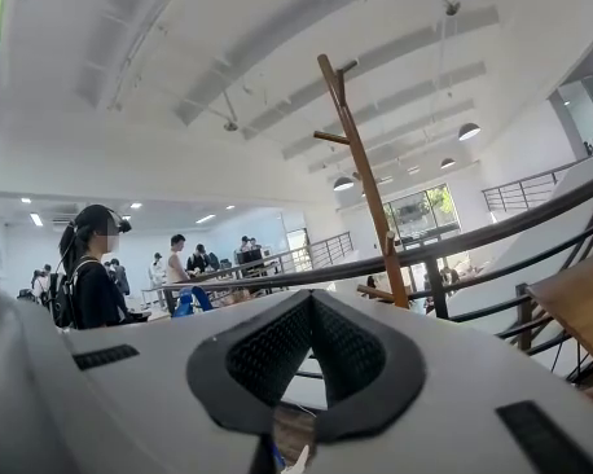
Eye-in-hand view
Tell me if the point at (443, 295) is nearer to the camera than 4 ft. Format: JSON Answer: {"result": true}
I want to know how far the point at (435, 260) is from the camera. I need it in feet. Format: JSON Answer: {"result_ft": 2.7}
Estimate the distance from the camera to the coat rack located at (368, 181). I need it in feet. Format: JSON Answer: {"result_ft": 1.4}
For this photo, is the point at (330, 26) or the point at (223, 175) closer to the camera? Format: JSON Answer: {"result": "point at (330, 26)"}
From where the camera stands, is the point at (236, 51) or the point at (420, 134) closer? Format: JSON Answer: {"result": "point at (236, 51)"}
